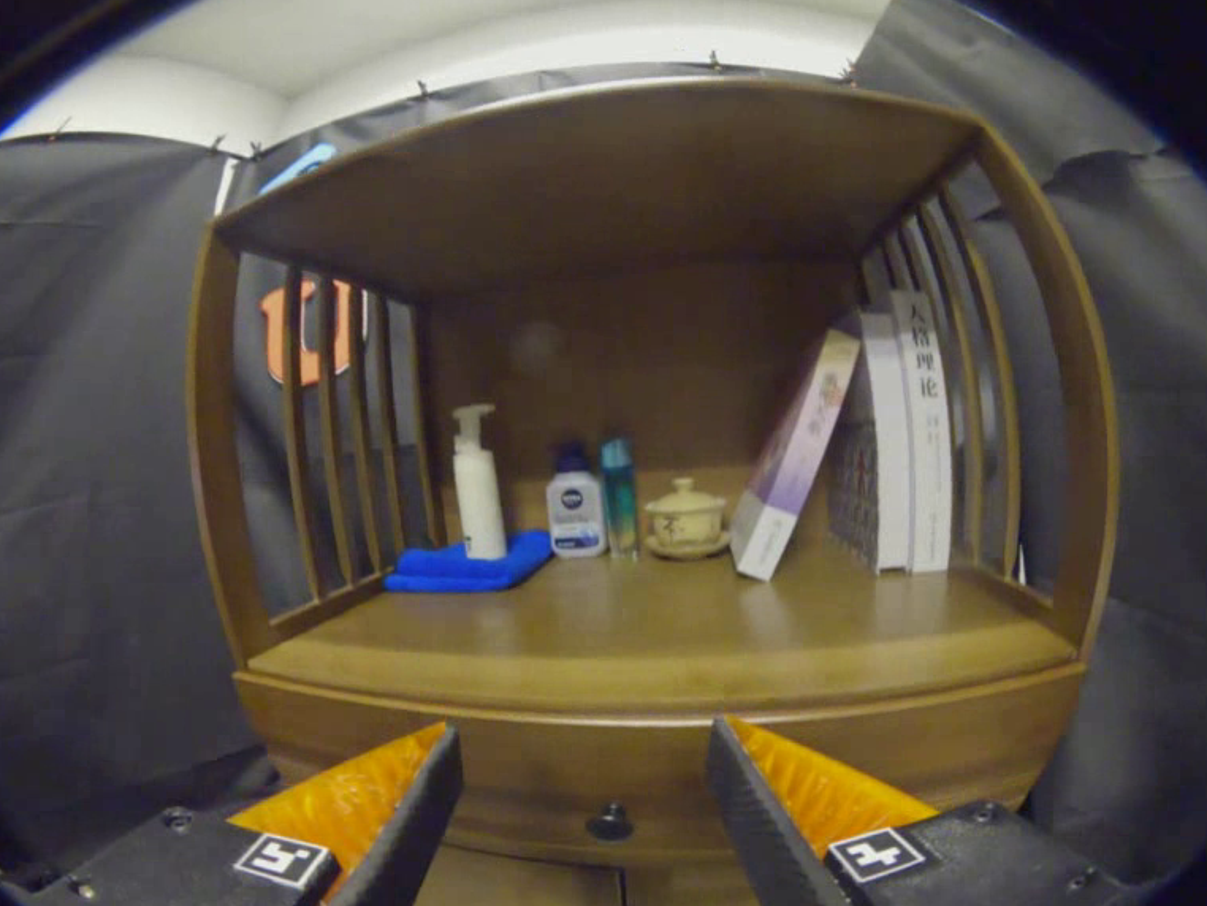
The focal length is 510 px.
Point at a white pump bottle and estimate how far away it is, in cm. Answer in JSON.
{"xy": [477, 485], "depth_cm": 53.4}
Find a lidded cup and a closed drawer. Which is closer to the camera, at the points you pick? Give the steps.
Lidded cup: pixel (688, 520), depth ≈ 47.6 cm
Closed drawer: pixel (653, 773), depth ≈ 21.9 cm
Compare the depths: 21.9 < 47.6
Closer to the camera: closed drawer
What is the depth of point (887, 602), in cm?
30.8
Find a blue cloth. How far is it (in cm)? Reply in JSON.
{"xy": [461, 567], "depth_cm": 47.2}
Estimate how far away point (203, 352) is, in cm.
27.1
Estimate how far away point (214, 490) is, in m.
0.289
